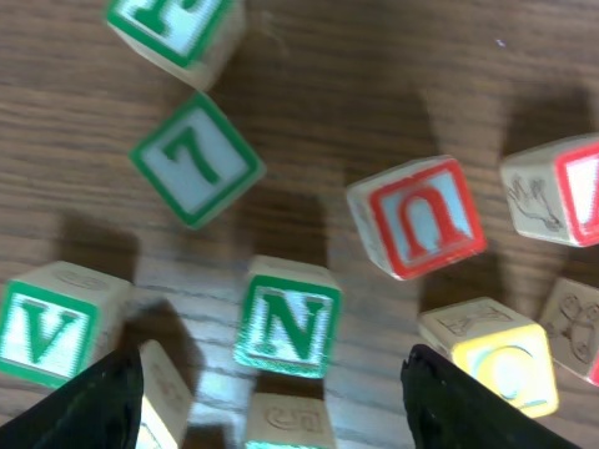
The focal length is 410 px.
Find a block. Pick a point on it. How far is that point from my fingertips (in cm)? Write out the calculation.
Where the fingertips would meet: at (266, 368), depth ≈ 9.5 cm
Block: at (196, 160), depth ≈ 11.9 cm
Forward = object depth - fingertip depth = 11.9 - 9.5 = 2.4 cm
Right of the fingertips ≈ -2.1 cm
Down from the fingertips ≈ -5.3 cm
Straight-line distance = sqrt(forward^2 + right^2 + down^2) = sqrt(2.4^2 + (-2.1)^2 + (-5.3)^2) = 6.2 cm
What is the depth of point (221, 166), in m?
0.120
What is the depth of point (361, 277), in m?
0.154
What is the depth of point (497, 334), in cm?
12.6
